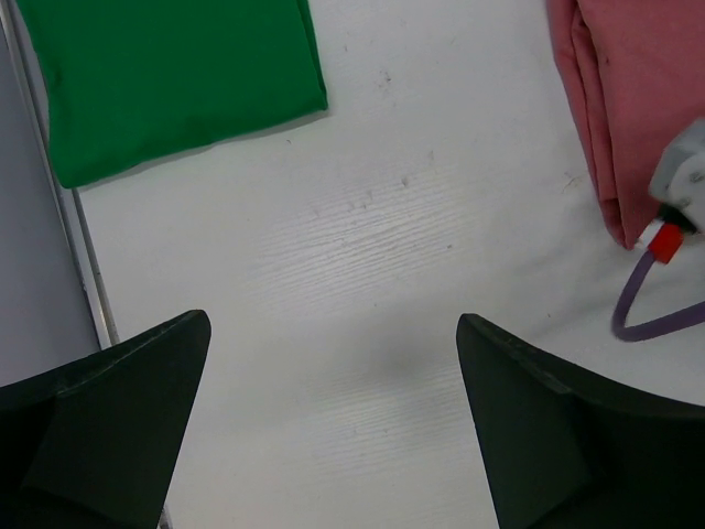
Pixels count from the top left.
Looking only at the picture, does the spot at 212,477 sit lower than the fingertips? Yes.
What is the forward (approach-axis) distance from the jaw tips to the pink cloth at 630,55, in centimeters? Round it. 22 cm.
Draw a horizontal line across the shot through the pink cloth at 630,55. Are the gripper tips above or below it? Below.
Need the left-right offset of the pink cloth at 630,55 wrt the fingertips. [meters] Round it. Right by 0.20 m.
